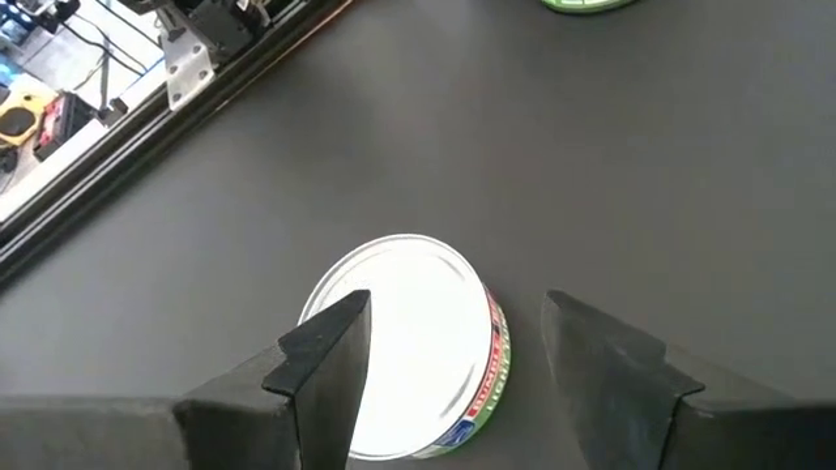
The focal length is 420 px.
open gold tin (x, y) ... no open gold tin visible
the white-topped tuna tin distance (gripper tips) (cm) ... 5.0
